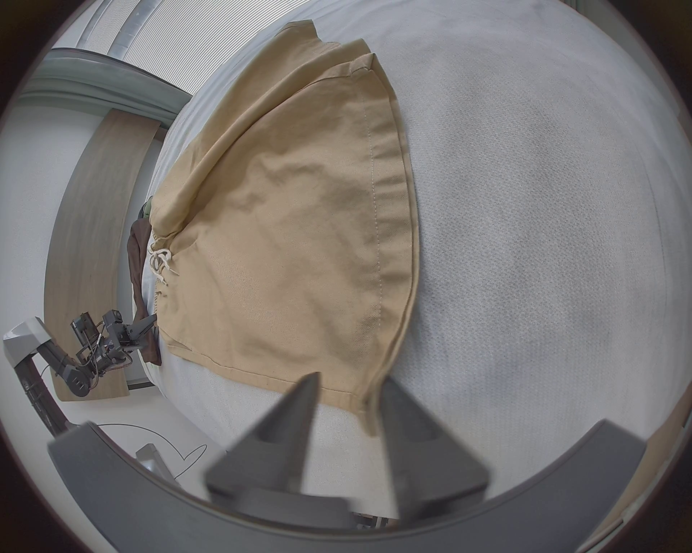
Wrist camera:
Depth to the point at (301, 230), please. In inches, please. From the viewpoint of this photo, the point at (301, 230) is 5.3 in away.
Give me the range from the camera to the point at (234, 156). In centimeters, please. The point at (234, 156) lies at roughly 14.9 cm from the camera.
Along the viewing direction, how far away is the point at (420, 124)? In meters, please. The camera is separated from the point at (420, 124) by 0.095 m.
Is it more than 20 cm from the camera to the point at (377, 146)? No.
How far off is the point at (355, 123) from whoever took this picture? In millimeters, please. The estimated depth of the point at (355, 123) from the camera is 111 mm.
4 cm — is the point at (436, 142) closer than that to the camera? No.
